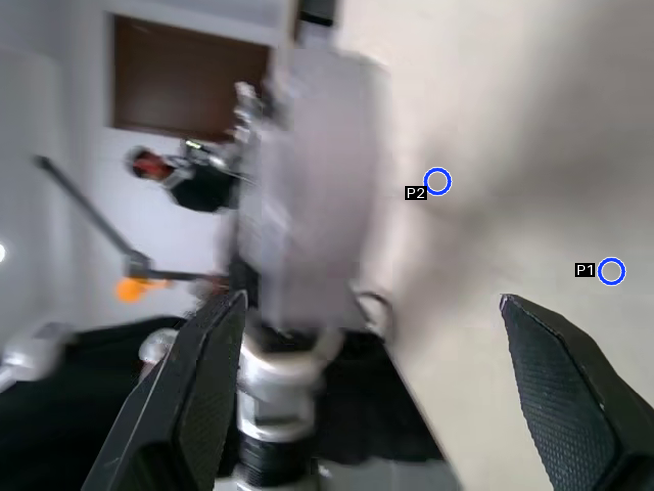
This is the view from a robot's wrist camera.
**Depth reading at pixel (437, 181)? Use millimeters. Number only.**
245

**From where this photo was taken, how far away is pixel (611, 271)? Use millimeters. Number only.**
137

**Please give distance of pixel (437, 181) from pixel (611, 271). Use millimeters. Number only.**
122

